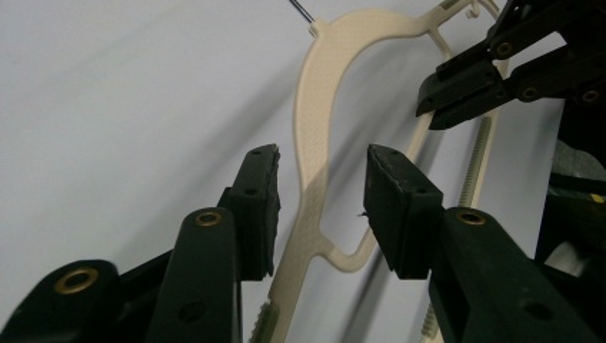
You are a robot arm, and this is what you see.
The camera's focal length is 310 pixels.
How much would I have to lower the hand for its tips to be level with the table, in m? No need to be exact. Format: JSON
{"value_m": 0.08}

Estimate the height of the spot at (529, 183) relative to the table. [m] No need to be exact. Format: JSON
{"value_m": 0.00}

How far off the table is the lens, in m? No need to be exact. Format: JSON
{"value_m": 0.18}

